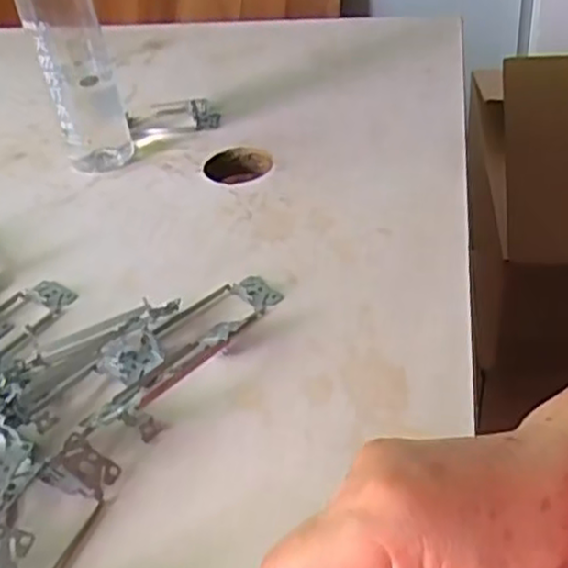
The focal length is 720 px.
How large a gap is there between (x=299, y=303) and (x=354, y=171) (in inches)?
6.36

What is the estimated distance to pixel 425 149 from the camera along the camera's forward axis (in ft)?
1.978

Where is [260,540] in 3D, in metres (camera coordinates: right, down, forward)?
(-0.011, 0.122, 0.350)

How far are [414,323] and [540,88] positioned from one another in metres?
0.692

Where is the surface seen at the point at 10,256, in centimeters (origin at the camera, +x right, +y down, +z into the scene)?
(-20.2, -2.1, 55.1)

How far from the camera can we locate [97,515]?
0.370 meters

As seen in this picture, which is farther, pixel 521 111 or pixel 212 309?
pixel 521 111

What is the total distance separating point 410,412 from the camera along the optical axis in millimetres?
394

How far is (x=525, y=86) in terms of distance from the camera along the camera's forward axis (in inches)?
39.55

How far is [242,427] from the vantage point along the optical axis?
1.325ft

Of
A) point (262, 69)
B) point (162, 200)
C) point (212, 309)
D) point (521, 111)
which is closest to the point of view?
point (212, 309)

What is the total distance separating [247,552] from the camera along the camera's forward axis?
34.7cm

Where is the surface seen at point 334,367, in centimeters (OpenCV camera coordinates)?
(3.0, 4.9, 42.7)

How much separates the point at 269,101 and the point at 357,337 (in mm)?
339

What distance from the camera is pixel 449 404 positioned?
0.390 m

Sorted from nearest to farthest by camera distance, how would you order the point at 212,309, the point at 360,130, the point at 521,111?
the point at 212,309 < the point at 360,130 < the point at 521,111

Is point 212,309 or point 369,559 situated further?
point 212,309

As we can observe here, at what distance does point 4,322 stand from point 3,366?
0.047 metres

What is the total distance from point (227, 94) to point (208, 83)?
0.027 m

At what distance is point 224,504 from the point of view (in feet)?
1.213

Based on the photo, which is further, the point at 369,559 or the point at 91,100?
the point at 91,100

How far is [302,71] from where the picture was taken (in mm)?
750

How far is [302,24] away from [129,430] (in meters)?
0.565
